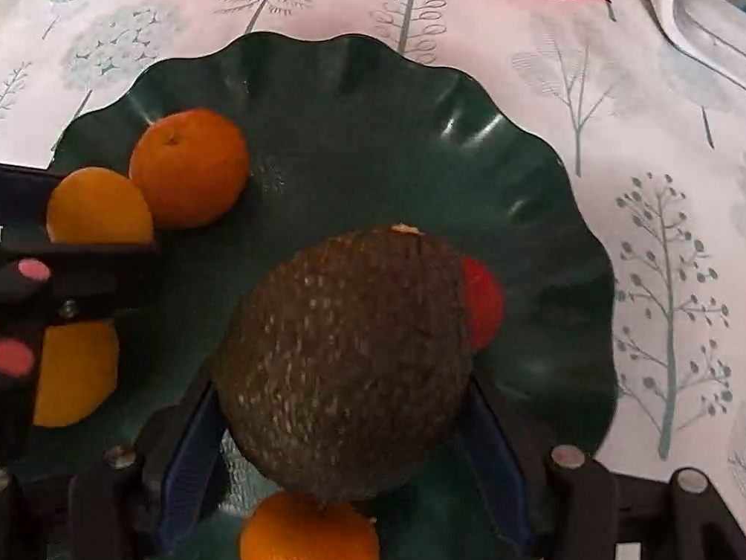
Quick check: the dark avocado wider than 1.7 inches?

Yep

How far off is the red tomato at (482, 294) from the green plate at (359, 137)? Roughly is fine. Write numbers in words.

Four inches

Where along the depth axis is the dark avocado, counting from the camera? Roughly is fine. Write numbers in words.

Three inches

